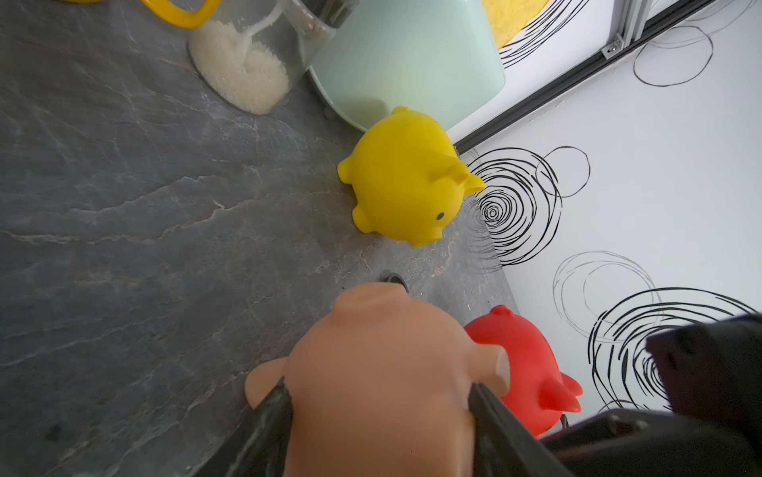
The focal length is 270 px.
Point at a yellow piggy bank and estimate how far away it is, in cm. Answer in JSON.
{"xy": [403, 169], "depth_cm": 22.1}
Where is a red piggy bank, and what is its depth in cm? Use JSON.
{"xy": [543, 391], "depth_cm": 24.0}
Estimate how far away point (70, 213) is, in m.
0.109
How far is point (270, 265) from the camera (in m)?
0.174
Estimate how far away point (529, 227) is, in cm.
71.9
